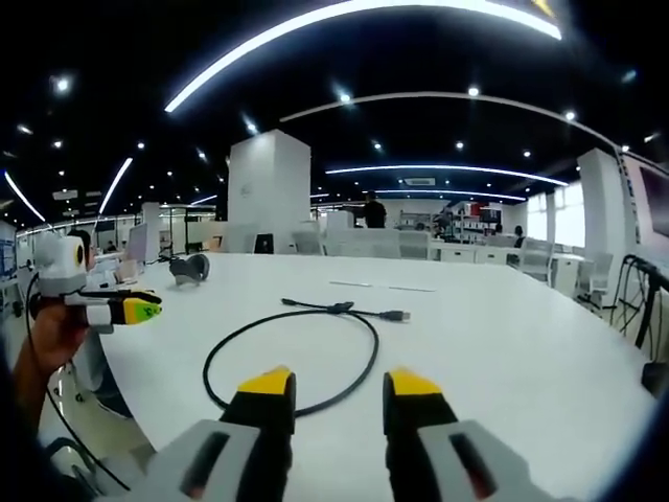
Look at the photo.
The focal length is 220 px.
Question: How much greater is the camera distance to the spot at (502,190) than to the spot at (234,157)? (Unit: m)
Answer: 1.81 m.

Question: which one is more distant the spot at (326,184) or the spot at (270,259)
Answer: The spot at (326,184).

Question: Compare the spot at (273,173) with the spot at (499,333): which one is closer to the camera?
Answer: The spot at (499,333).

